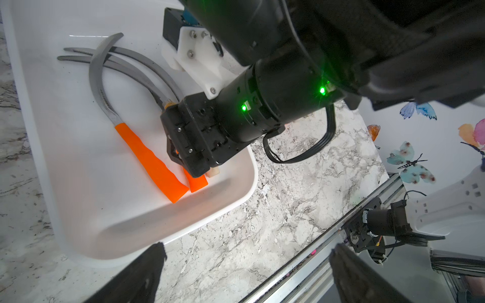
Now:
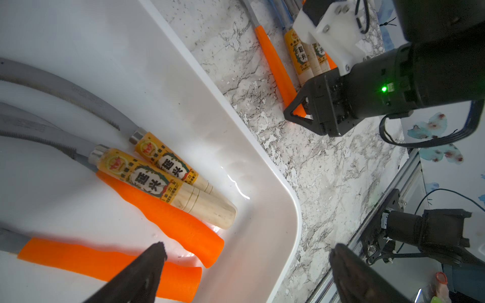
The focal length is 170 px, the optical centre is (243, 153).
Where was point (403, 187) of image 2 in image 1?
[386, 200]
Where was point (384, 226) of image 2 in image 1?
[365, 221]
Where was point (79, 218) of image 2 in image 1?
[162, 137]
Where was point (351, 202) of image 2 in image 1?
[332, 194]
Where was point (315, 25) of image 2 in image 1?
moved
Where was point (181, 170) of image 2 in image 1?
hidden
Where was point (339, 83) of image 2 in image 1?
moved
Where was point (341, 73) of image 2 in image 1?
moved
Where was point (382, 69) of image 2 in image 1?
moved
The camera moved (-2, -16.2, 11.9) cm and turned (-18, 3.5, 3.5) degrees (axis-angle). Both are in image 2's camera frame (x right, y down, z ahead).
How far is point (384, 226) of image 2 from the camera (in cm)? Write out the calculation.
Match in image 1: (365, 221)
Lens distortion: small
With the camera's turn undone = (365, 221) rotated by (18, -3.5, -3.5) degrees = (345, 157)
Parallax in y = 157 - 226 = -69 px
Pixels from centre = 157 - 153 = 4 px
Depth = (focal length * move down - pixels from centre * move ahead) / parallax = (170 * (-16.2) - 4 * 11.9) / (-69) = (-2754 - 47.6) / (-69) = -2801.6 / (-69) = 40.6 cm
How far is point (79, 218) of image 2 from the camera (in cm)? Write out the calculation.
Match in image 1: (162, 137)
Lens distortion: small
With the camera's turn undone = (162, 137) rotated by (18, -3.5, -3.5) degrees = (139, 84)
Parallax in y = 84 - 218 = -134 px
Pixels from centre = 84 - 153 = -69 px
Depth = (focal length * move down - pixels from centre * move ahead) / parallax = (170 * (-16.2) - (-69) * 11.9) / (-134) = (-2754 - (-821.1)) / (-134) = -1932.9 / (-134) = 14.4 cm
